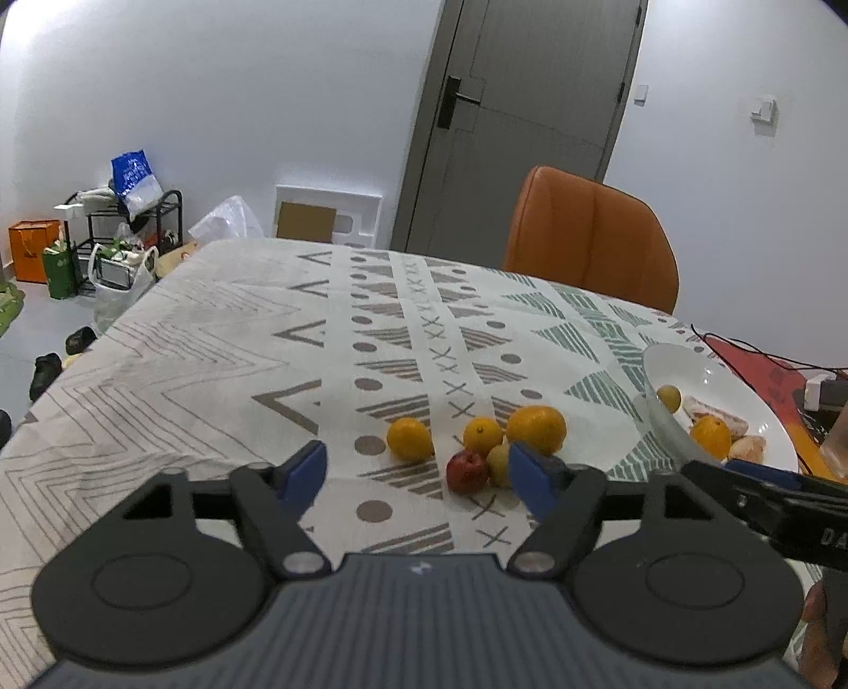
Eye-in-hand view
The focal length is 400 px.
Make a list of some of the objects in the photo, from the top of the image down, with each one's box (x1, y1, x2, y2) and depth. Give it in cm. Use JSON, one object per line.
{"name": "gray door", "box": [406, 0, 645, 267], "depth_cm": 132.0}
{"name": "blue plastic package", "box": [111, 150, 163, 222], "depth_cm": 124.0}
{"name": "brown leather chair", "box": [504, 166, 678, 313], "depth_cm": 73.3}
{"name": "white plastic bag", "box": [188, 196, 266, 246], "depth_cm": 135.9}
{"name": "brown cardboard piece", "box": [276, 201, 336, 243], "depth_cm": 153.7}
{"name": "brown cardboard piece", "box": [155, 241, 198, 279], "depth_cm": 135.7}
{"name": "white plastic bag", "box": [88, 244, 158, 337], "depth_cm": 121.2}
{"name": "white bowl", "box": [643, 343, 798, 472], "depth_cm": 35.2}
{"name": "green fruit", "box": [657, 385, 682, 414], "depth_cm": 30.2}
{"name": "orange fruit", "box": [506, 405, 567, 456], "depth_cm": 22.9}
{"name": "orange fruit", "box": [690, 415, 732, 460], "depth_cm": 25.0}
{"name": "orange fruit", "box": [463, 417, 503, 458], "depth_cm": 22.9}
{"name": "orange fruit", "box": [386, 417, 435, 463], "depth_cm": 21.9}
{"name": "green fruit", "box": [486, 443, 511, 488], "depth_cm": 21.4}
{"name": "red fruit", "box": [446, 449, 490, 495], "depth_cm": 20.7}

